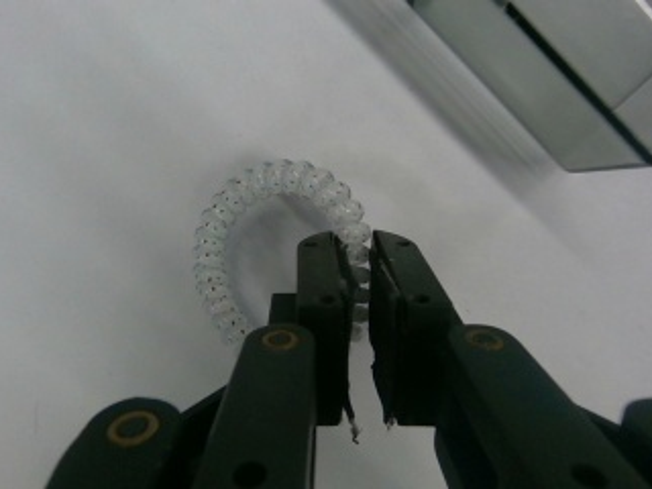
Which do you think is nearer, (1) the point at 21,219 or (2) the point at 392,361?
(2) the point at 392,361

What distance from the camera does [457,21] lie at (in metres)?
0.106

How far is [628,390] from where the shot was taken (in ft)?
0.443

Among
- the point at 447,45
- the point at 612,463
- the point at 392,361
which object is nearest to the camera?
the point at 612,463

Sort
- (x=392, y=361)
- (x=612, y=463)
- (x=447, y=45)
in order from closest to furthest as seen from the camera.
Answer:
(x=612, y=463) → (x=392, y=361) → (x=447, y=45)

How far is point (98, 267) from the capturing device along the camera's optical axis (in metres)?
0.138

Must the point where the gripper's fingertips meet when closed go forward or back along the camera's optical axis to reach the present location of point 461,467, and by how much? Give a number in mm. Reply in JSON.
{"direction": "back", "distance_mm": 47}

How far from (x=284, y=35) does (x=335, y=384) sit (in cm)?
10.1

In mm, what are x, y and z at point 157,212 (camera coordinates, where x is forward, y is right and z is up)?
(136, -52, 10)

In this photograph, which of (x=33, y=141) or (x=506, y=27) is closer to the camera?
(x=506, y=27)

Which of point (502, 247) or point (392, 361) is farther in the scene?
point (502, 247)

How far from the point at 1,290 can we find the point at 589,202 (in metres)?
0.185

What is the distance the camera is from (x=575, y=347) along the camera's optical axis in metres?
0.134

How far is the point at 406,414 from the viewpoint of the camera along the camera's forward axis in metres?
0.079

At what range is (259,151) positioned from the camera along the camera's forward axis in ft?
0.435

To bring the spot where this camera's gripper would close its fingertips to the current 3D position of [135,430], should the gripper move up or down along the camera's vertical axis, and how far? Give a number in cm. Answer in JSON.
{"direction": "down", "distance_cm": 1.7}

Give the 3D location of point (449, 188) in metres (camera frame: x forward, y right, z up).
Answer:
(0.131, 0.036, 0.016)

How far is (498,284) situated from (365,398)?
52 millimetres

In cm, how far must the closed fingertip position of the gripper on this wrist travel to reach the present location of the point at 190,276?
5.5

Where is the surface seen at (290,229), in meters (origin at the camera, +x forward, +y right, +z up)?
(0.132, -0.011, 0.005)

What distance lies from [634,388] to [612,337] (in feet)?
0.057

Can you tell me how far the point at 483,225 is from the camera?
0.132 m

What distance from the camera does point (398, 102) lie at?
0.130 m

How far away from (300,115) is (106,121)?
60mm

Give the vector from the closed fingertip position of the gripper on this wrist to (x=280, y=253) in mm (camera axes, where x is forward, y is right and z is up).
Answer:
(22, -20, 4)

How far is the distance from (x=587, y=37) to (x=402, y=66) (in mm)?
52

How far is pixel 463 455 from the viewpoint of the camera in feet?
0.213
